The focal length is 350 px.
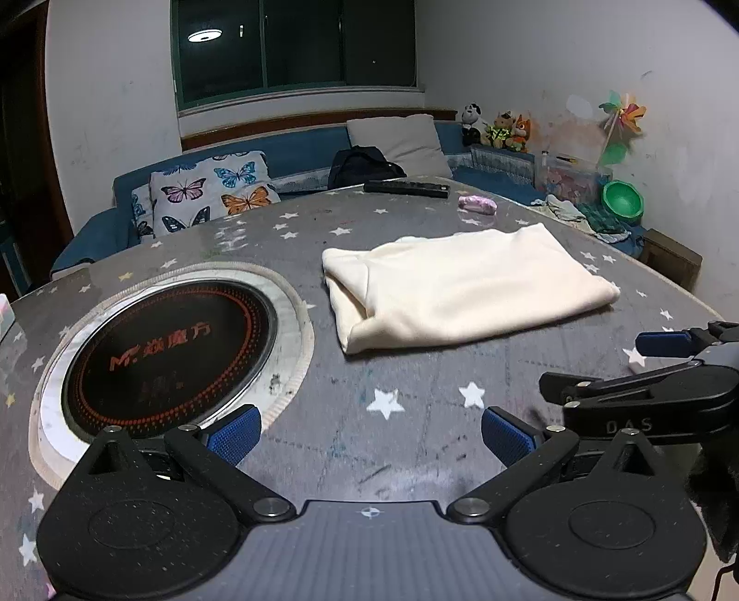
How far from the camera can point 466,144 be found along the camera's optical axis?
2161 millimetres

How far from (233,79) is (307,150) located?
3.611 feet

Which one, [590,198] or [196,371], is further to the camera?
[590,198]

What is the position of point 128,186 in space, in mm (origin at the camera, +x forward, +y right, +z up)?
(1350, -1271, 721)

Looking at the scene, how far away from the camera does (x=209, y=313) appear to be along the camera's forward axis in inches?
12.63

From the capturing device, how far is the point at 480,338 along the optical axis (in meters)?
0.27

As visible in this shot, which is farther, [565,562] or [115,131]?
[115,131]

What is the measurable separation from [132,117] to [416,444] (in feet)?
6.83

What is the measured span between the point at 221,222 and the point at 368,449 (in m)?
0.50

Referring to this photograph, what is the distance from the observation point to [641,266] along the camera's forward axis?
38.0 centimetres

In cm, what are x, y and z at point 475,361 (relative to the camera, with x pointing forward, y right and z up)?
(24.9, 7.7, -2.8)

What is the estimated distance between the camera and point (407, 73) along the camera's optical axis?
2.51 m

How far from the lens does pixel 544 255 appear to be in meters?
0.33

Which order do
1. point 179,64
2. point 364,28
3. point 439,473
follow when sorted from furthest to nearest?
1. point 364,28
2. point 179,64
3. point 439,473

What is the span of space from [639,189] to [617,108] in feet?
1.53

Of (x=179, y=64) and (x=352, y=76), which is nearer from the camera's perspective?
(x=179, y=64)

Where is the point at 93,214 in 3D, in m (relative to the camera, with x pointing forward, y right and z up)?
(1.394, -1.580, 0.628)

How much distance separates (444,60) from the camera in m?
2.18

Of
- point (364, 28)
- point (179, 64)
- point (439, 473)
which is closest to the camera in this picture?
point (439, 473)

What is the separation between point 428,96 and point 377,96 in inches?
20.48

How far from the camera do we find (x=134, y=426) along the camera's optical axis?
0.671 ft

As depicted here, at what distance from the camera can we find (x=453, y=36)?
6.452ft

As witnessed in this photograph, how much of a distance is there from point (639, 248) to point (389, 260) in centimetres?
158.1
